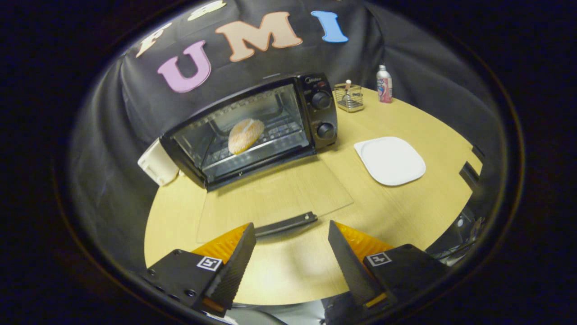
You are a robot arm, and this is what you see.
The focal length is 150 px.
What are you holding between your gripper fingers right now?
Nothing
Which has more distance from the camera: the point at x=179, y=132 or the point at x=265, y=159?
The point at x=265, y=159
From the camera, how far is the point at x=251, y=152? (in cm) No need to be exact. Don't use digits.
Thirty-one centimetres
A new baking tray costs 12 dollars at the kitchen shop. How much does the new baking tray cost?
12 dollars
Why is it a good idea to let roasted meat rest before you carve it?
Resting helps the meat keep more of its juices when it is cut.
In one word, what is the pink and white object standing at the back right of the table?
Bottle
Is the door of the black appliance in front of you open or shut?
The door is open, folded down toward the table.
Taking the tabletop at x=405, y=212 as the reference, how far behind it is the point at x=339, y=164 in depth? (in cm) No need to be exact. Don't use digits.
Eleven centimetres
